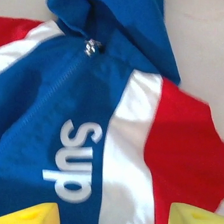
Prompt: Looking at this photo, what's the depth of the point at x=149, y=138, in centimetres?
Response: 28.7

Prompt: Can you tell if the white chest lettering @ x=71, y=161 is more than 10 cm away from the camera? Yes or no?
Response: Yes.

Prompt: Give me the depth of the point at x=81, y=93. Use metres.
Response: 0.284

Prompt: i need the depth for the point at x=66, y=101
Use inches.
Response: 10.9

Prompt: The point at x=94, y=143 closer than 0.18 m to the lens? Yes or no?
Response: No.

